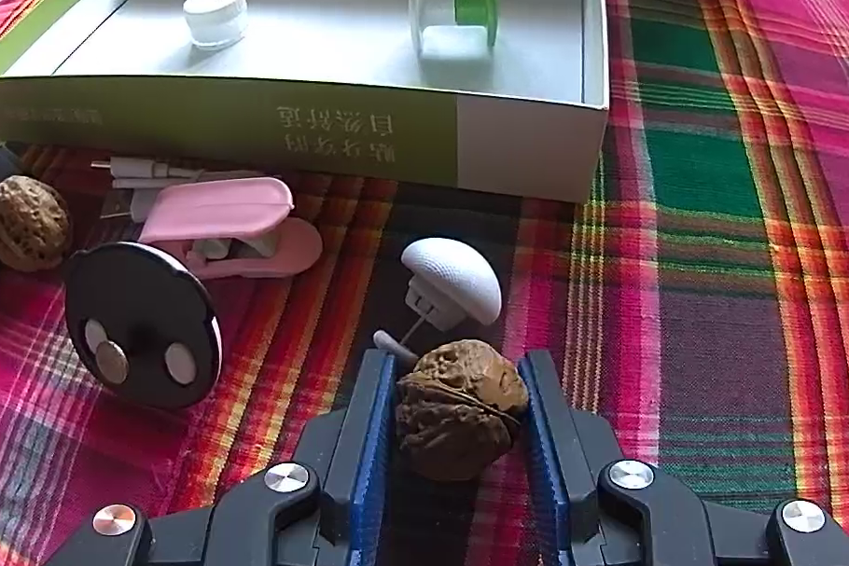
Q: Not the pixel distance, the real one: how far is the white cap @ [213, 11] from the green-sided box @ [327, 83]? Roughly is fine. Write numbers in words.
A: ten centimetres
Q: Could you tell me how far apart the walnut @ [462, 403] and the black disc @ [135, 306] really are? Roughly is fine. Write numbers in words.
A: eight centimetres
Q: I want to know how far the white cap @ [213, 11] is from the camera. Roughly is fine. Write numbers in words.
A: twenty-one centimetres
